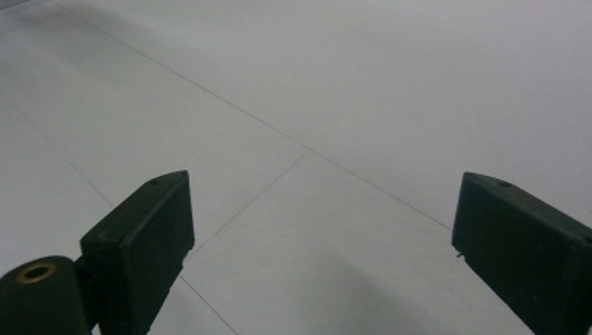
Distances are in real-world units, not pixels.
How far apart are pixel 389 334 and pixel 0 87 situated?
0.297m

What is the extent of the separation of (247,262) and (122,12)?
28.9 cm

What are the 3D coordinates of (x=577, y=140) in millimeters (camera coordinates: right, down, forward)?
(161, -15, 188)

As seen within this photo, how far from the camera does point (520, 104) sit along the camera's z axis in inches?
8.20

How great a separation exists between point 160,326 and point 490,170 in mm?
175

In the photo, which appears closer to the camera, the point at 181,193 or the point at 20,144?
the point at 181,193

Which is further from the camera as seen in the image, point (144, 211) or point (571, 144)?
point (571, 144)

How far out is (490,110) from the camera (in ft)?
0.673

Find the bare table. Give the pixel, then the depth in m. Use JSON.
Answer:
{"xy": [313, 105], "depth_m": 0.211}

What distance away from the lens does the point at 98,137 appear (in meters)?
0.196

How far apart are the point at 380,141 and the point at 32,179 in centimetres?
19.5

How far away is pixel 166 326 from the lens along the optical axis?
0.125 m

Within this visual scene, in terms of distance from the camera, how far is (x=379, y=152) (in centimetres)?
18.3

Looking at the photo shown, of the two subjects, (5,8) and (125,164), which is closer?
(125,164)

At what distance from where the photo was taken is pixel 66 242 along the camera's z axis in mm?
150

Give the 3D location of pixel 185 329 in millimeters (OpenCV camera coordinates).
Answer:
(-43, 63, 124)

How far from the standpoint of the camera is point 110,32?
0.283m

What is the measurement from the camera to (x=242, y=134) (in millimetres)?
195
